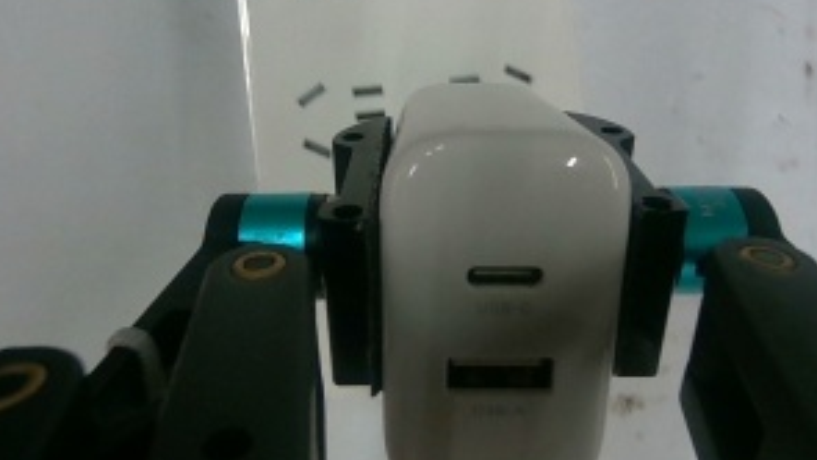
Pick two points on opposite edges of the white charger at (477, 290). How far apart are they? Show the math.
Actual span ≈ 3.4 cm
Edge pixels: (383, 290), (618, 290)
Span in pixels = 618 - 383 = 235 px
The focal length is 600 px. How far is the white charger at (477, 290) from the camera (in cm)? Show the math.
Distance from the camera = focal length · actual span / span in pixels = 600 · 3.4 / 235 = 8.7 cm
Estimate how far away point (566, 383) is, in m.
0.09
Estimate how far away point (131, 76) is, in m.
0.18
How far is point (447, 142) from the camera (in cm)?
8.1
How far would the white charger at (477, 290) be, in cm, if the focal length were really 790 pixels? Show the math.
Distance from the camera = focal length · actual span / span in pixels = 790 · 3.4 / 235 = 11.4 cm
